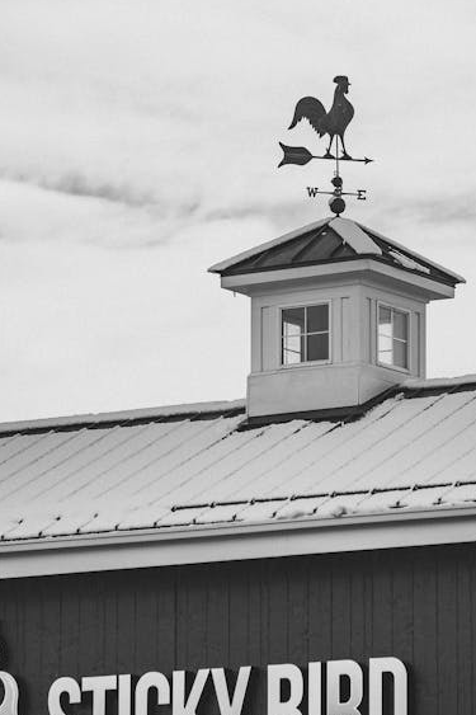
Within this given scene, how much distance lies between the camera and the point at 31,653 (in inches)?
832

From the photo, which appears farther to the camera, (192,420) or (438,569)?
(192,420)

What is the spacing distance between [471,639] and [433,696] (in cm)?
55

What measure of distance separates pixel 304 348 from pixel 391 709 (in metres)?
5.14

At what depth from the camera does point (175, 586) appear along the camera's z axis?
67.4 feet

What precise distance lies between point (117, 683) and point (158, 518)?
57.2 inches

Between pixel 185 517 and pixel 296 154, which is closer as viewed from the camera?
pixel 185 517

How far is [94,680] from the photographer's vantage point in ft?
67.6

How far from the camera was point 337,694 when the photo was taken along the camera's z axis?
19425 millimetres

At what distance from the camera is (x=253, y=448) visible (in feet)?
72.7

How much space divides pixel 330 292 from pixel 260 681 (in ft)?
15.7

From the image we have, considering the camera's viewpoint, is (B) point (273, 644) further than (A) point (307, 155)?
No

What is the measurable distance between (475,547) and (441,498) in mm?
490

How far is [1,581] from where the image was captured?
21.4m

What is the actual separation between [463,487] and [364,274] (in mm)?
4175

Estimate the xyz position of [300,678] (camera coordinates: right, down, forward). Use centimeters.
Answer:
(52, 266, 1967)

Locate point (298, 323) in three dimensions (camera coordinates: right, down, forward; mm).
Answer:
(609, -342, 23540)

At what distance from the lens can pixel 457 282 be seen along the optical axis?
24.4m

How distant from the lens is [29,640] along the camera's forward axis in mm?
21166

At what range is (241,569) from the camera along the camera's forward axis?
20232 millimetres

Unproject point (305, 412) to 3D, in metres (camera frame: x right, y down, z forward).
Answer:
(0.65, 0.53, 22.79)
